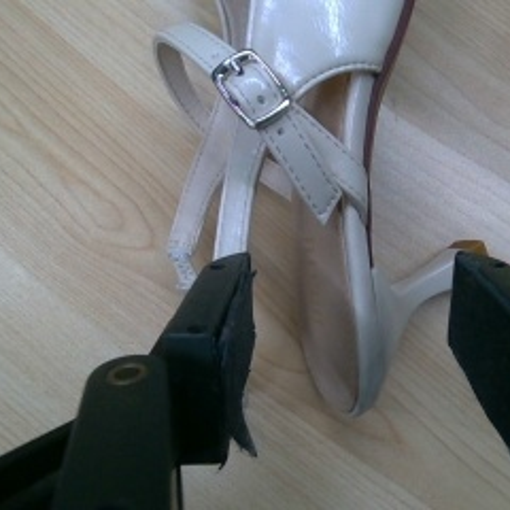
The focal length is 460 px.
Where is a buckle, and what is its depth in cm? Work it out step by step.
Position in the image: (243, 58)
Endpoints: (228, 60), (276, 119)
Size in the image = sqrt((276 - 228)^2 + (119 - 60)^2) = 76 px
Physical size ≈ 1.8 cm
Distance = focal length * physical size / size in the image = 460 * 1.8 / 76 = 10.9 cm
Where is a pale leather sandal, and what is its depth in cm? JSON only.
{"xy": [296, 64], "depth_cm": 11.5}
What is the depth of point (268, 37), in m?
0.12
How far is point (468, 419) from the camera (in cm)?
17.1
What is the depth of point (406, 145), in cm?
18.2
